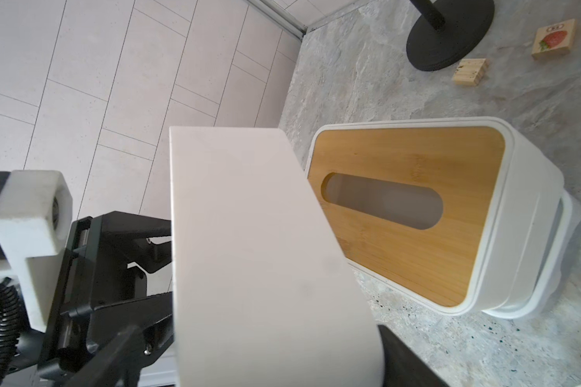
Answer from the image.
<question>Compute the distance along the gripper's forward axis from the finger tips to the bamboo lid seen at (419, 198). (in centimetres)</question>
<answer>About 11.7 centimetres, forward only.</answer>
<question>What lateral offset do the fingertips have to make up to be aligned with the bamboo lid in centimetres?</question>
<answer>My estimate is 12.7 centimetres right.</answer>
